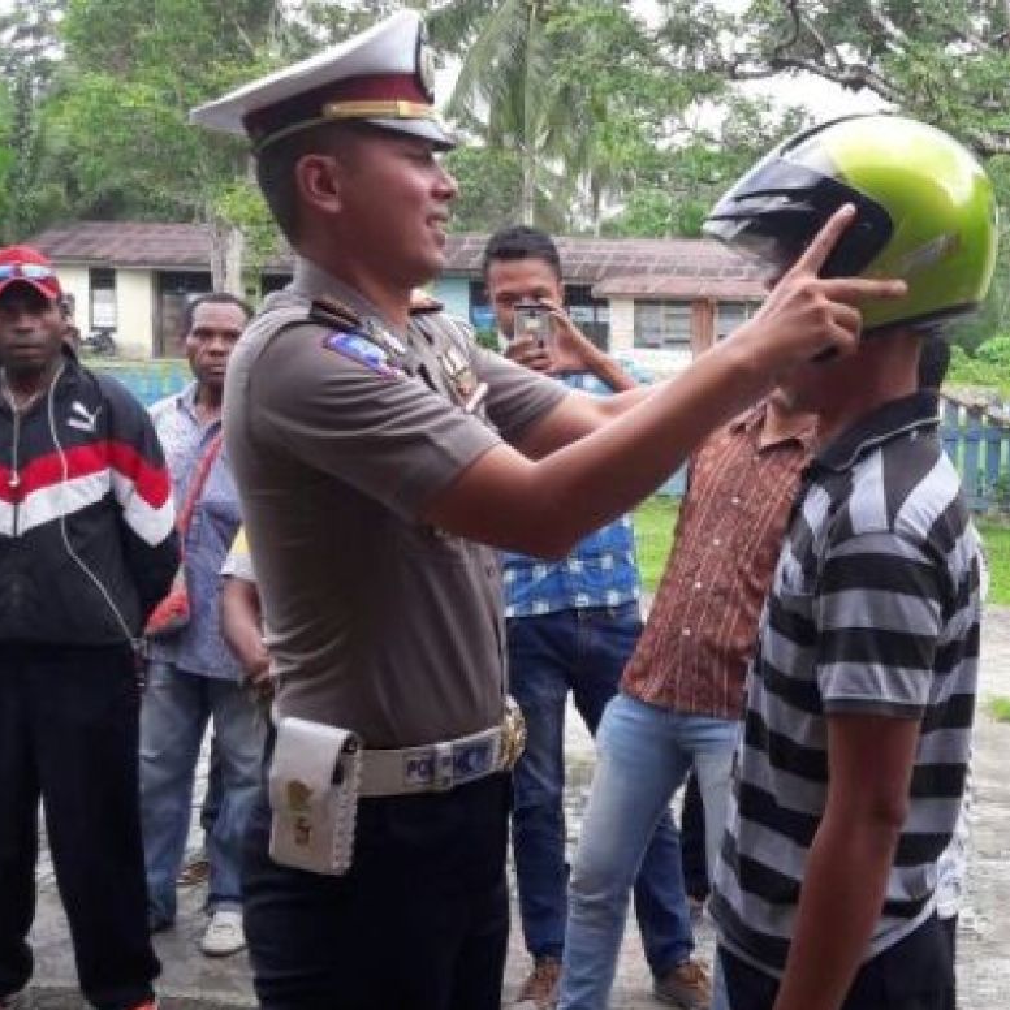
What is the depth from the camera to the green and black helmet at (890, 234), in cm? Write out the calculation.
Edges: (703, 221), (997, 221)
True size across the line of sight ~ 35.3 cm
Apparent size = 997 - 703 = 294 px
Focal length ~ 1570 px
Depth = focal length * true size / apparent size = 1570 * 35.3 / 294 = 188.5 cm
